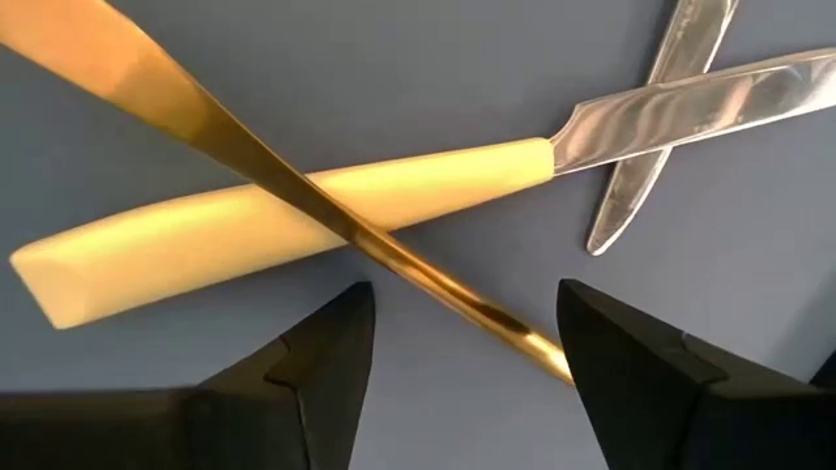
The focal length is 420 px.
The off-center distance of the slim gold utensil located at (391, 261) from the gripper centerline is 1.7 cm left.
